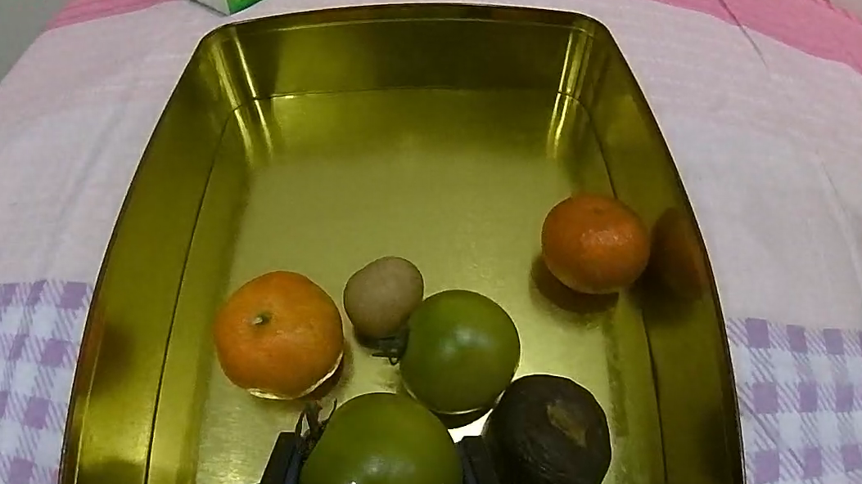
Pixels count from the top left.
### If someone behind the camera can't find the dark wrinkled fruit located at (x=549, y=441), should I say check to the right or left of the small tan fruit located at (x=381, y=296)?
Right

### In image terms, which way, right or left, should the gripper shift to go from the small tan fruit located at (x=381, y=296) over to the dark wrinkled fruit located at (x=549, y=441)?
Right

